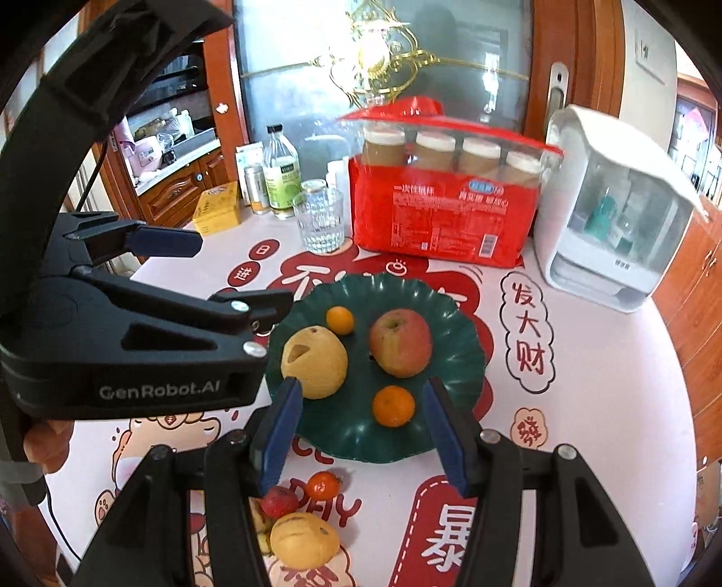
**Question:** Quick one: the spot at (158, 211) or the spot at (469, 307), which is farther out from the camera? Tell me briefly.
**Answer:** The spot at (158, 211), I'd say.

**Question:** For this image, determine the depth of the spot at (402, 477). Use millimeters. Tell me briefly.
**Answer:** Depth: 221 millimetres.

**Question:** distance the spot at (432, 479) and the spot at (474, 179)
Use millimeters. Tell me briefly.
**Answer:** Looks like 355 millimetres.

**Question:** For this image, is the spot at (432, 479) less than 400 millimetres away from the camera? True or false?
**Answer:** True

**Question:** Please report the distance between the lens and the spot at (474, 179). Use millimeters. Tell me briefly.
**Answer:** Its depth is about 314 millimetres.

